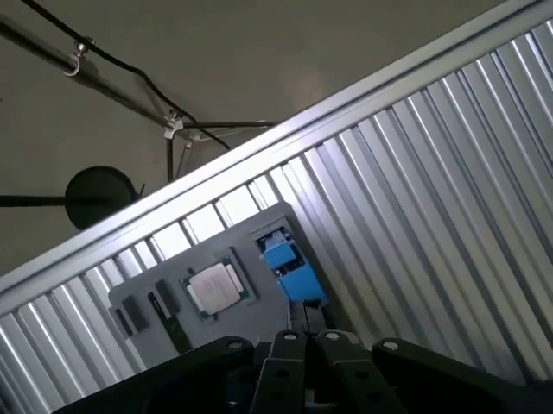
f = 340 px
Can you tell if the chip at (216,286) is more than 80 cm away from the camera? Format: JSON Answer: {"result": false}
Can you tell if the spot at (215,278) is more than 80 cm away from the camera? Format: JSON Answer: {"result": false}
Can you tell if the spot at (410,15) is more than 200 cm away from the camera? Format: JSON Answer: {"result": false}
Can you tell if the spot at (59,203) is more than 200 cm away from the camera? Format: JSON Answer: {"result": false}
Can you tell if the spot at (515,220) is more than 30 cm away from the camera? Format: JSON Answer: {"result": true}
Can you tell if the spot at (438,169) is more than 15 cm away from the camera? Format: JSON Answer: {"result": true}
